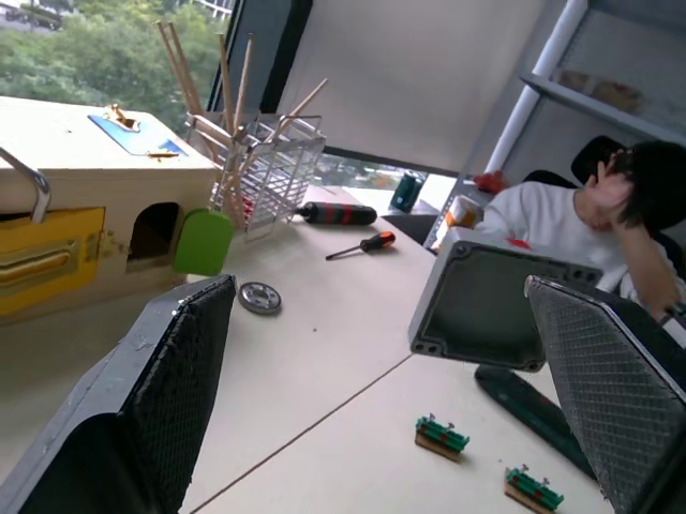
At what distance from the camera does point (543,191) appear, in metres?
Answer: Point (543,191) sits about 1.121 metres away.
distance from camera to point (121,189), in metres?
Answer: Around 0.322 metres.
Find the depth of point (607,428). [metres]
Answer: Roughly 0.072 metres from the viewpoint.
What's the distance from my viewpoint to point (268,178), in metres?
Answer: I'd say 0.514 metres.
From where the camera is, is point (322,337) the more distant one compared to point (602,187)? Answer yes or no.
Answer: No
